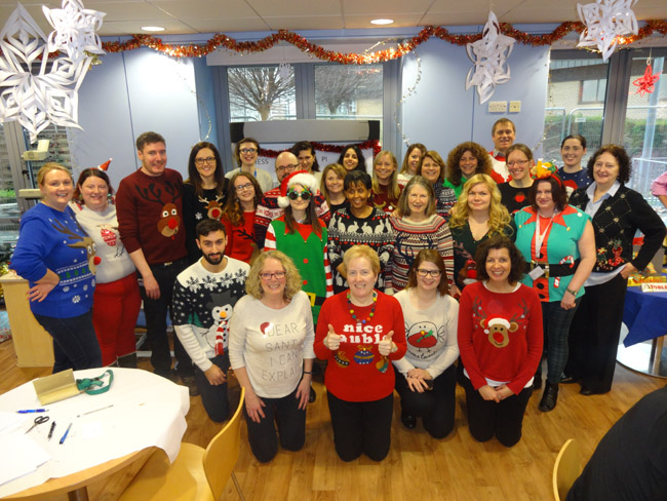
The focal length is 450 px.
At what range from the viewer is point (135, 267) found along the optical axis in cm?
312

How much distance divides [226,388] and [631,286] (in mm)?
2956

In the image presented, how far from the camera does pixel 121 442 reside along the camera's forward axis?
5.50 ft

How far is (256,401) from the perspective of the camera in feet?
8.11

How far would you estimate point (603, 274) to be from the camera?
2.98 metres

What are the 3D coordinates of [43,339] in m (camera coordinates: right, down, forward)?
(-2.43, 0.74, 3.80)

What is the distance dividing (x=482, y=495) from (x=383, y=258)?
1422 millimetres

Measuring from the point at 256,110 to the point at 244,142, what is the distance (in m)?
1.99

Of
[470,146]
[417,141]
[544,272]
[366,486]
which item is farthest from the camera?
[417,141]

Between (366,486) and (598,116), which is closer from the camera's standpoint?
(366,486)

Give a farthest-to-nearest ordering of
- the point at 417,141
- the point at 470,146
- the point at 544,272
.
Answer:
1. the point at 417,141
2. the point at 470,146
3. the point at 544,272

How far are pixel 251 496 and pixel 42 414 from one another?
1.07 metres

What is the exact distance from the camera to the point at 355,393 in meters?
2.46

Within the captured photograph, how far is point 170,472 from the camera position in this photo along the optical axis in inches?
74.7

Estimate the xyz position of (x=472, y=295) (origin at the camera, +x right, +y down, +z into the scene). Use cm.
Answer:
(80, 26, 260)

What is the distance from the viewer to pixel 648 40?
15.7 ft

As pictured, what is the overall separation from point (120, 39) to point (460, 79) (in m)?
3.65

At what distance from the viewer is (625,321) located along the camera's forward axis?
3.29 m

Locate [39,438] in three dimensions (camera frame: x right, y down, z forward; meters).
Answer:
(-1.10, 0.71, 1.70)

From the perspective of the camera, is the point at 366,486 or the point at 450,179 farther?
the point at 450,179

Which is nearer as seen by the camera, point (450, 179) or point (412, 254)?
point (412, 254)

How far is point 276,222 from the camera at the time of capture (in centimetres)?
294

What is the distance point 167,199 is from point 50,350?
1.90 m
